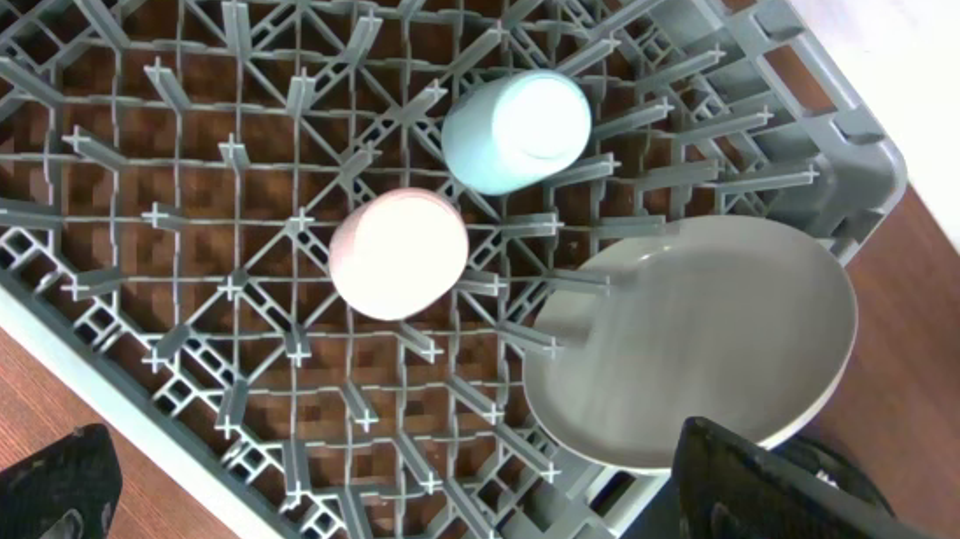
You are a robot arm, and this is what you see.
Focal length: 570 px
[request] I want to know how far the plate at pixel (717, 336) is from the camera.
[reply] About 347 millimetres
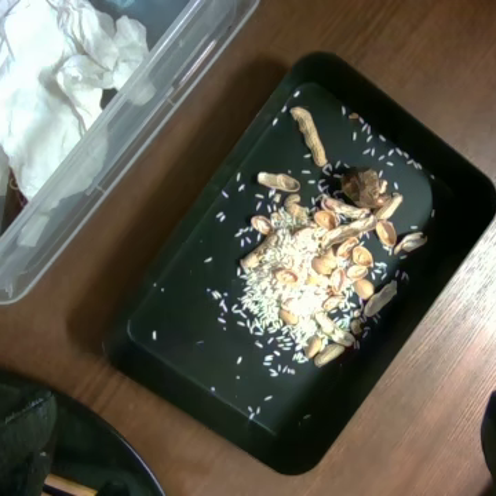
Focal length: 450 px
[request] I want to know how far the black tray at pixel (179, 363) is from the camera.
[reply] About 358 millimetres
